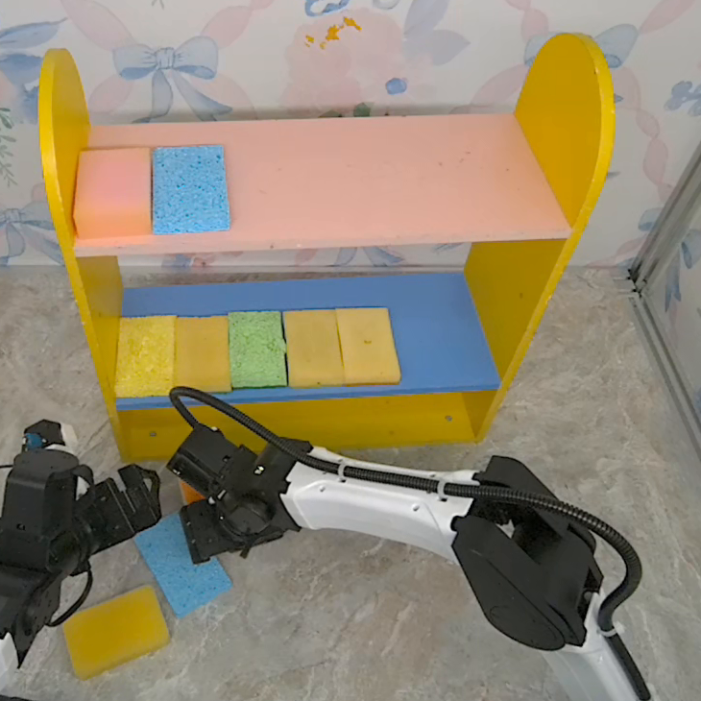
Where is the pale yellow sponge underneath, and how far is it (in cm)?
(315, 353), 91.9 cm
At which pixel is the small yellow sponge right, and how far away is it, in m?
(368, 349), 0.923 m
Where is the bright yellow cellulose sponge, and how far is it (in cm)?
(145, 344), 93.1 cm
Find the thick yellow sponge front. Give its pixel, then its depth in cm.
(100, 637), 83.1 cm
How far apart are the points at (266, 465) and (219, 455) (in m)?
0.067
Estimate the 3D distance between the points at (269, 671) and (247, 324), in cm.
42.4
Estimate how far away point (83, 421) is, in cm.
104.1
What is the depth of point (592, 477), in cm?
98.8
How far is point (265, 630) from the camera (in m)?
0.856
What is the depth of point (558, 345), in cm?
113.8
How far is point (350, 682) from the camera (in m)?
0.820
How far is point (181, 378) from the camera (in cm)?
89.6
